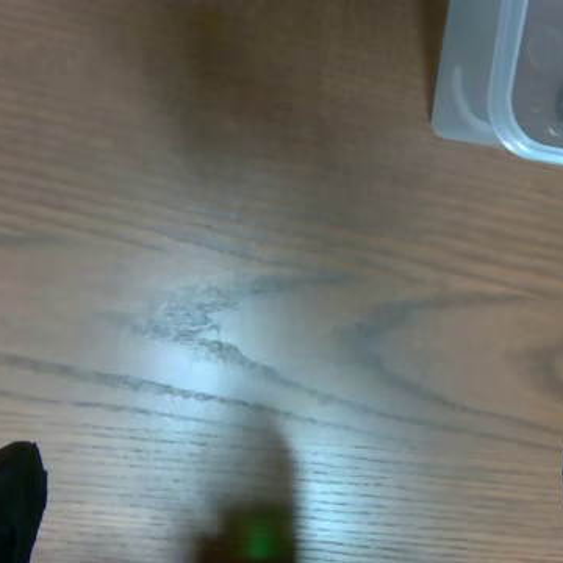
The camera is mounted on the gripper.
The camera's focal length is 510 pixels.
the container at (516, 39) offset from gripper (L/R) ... 63mm right
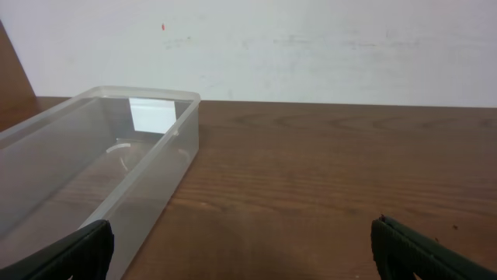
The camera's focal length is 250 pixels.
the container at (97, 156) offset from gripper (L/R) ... 249mm left
